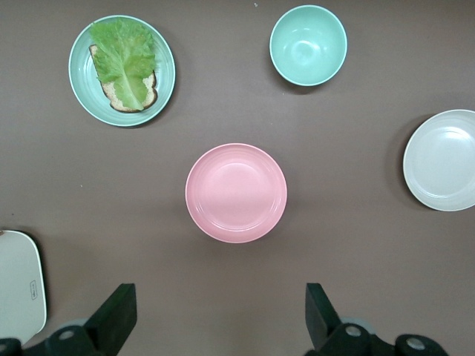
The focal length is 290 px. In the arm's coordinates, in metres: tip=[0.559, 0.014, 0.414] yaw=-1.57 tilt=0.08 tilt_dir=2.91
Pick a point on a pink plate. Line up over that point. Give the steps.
Pink plate: at (236, 188)
Where the gripper would land: (238, 178)
Gap right in the image ≈ -0.005 m
Gap up in the image ≈ -0.021 m
Image right, in the arm's axes = (cos(yaw), sin(yaw)) = (cos(-1.57), sin(-1.57)) = (0.001, -1.000)
Image up, in the arm's axes = (-sin(yaw), cos(yaw)) = (1.000, 0.001)
Move = gap right · image right + gap up · image up = -0.005 · (0.001, -1.000) + (-0.021) · (1.000, 0.001) = (-0.021, 0.005) m
Target = tip + move = (0.559, 0.014) + (-0.021, 0.005) = (0.538, 0.019) m
Length of the move = √((-0.021)² + 0.005²) = 0.022 m
Already lined up (within 0.02 m)? 0.022 ≥ 0.02, so no
